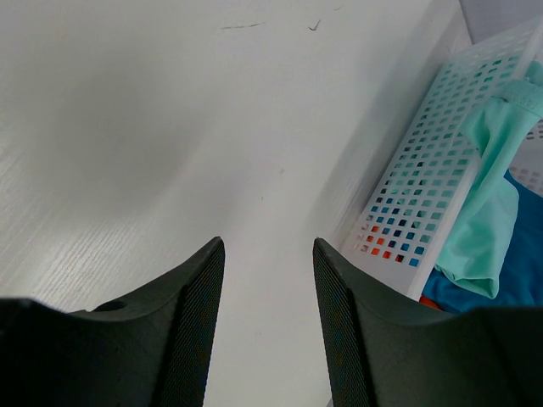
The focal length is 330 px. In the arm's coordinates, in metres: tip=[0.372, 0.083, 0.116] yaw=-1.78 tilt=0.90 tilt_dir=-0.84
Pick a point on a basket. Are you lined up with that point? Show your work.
Basket: at (394, 242)
Going straight down, the gripper lands at: (183, 207)
Error right in the picture: about 0.163 m
Error up in the picture: about -0.039 m
Picture right, in the arm's axes = (cos(yaw), sin(yaw)) = (cos(-1.78), sin(-1.78)) = (-0.208, -0.978)
Picture up, in the arm's axes = (-sin(yaw), cos(yaw)) = (0.978, -0.208)
Move = error right * picture right + error up * picture up = 0.163 * (-0.208, -0.978) + (-0.039) * (0.978, -0.208) = (-0.072, -0.151) m
New position = tip + move = (0.372, 0.083) + (-0.072, -0.151) = (0.300, -0.068) m
Length of the move = sqrt((-0.072)^2 + (-0.151)^2) = 0.167 m
Lined up (within 0.02 m)? 0.167 >= 0.02, so no
